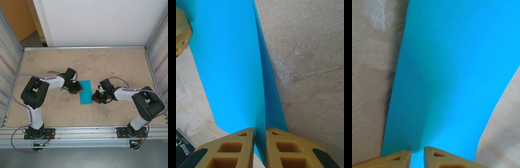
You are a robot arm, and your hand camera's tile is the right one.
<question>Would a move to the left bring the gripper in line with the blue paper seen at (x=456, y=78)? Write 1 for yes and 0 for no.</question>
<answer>0</answer>
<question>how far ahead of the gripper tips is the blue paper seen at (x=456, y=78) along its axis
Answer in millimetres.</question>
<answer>About 19 millimetres, forward only.</answer>
